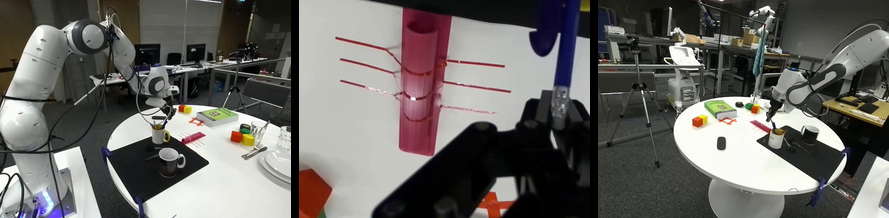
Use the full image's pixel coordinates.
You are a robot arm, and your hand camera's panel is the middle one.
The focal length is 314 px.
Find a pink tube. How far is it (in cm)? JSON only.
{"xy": [420, 86], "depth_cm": 29.7}
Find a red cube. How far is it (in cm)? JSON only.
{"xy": [299, 194], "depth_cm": 40.2}
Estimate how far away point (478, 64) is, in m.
0.31
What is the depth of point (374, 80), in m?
0.33
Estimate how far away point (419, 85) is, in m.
0.30
